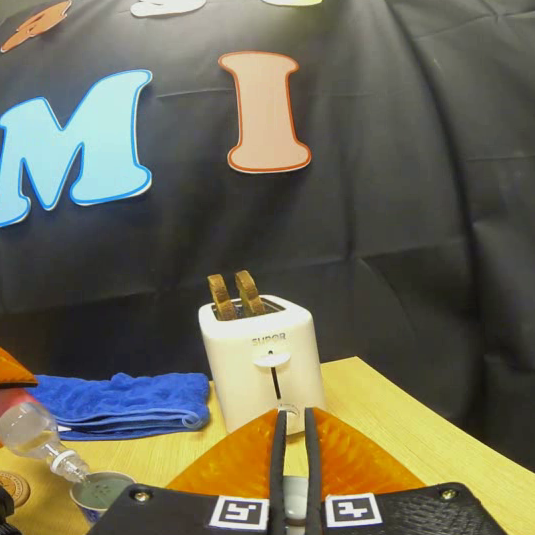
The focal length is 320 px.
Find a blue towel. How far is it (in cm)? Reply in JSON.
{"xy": [127, 407], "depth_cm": 36.0}
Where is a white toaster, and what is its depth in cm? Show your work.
Position in the image: (261, 347)
Opposite edges: (212, 374), (318, 357)
Size in the image = √((318 - 212)² + (374 - 357)²) = 107 px
Physical size ≈ 11.5 cm
Distance from the camera = focal length × physical size / size in the image = 320 × 11.5 / 107 = 34.4 cm
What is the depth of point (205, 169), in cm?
51.5
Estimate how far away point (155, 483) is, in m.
0.24
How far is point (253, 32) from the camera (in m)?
0.54
